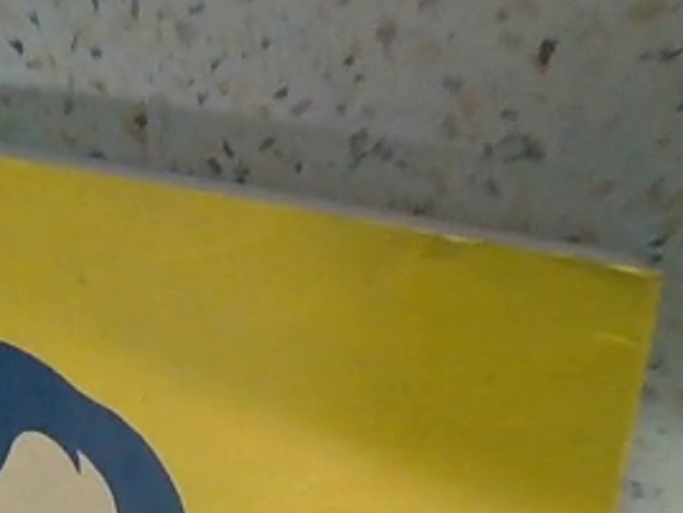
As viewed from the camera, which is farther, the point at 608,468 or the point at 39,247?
the point at 39,247

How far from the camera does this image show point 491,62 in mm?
126

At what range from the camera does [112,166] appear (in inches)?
5.66

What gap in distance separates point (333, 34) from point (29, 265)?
0.052 m

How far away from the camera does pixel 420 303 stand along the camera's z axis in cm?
11.8

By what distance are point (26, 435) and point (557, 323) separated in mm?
76

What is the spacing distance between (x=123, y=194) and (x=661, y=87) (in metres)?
0.068

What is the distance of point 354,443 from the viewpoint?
0.124 meters

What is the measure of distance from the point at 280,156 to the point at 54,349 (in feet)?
0.135

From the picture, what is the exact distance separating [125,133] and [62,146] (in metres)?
0.011

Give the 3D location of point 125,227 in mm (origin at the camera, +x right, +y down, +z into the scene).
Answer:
(-28, -4, 129)

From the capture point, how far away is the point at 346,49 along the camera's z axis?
13.1cm

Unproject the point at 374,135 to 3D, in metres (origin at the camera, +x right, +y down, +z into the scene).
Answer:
(0.004, -0.016, 0.132)

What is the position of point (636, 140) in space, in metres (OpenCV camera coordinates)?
(0.035, -0.014, 0.123)

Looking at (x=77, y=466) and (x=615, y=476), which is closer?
(x=615, y=476)

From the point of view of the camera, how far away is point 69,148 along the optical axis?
146mm

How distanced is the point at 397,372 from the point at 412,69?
3.9 centimetres

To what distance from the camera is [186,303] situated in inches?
5.05

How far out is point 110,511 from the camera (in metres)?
0.137

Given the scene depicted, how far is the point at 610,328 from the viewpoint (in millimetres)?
112
